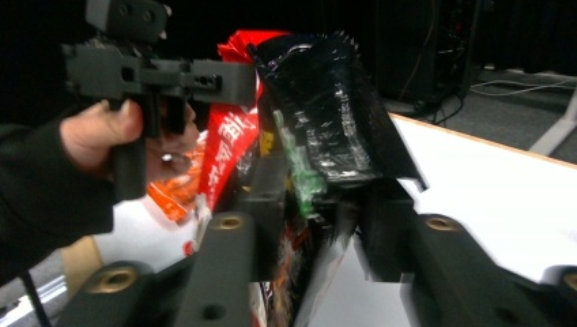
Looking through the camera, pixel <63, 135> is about twenty-one centimetres away.
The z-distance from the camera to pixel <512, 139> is one hundred thirty-nine centimetres.
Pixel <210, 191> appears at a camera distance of twenty centimetres.
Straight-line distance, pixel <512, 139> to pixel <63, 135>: one hundred seventy-one centimetres.
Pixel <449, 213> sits thirty-five centimetres from the camera.
